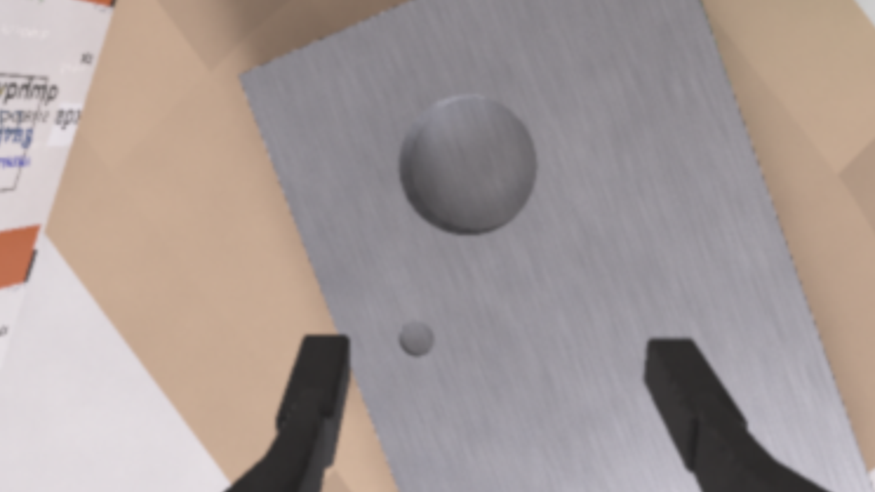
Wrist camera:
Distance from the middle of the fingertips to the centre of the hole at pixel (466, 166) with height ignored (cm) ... 3.6 cm
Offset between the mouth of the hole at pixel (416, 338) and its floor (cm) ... 0.4 cm
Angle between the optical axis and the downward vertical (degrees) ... 13 degrees
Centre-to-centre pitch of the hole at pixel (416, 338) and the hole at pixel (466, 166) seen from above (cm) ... 5.8 cm
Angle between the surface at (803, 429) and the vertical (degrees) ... 90 degrees
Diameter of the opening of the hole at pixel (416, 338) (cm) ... 1.2 cm
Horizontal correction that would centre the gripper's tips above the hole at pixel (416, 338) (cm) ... 5.6 cm
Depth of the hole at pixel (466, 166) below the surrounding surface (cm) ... 1.8 cm
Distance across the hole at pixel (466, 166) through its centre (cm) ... 4.4 cm
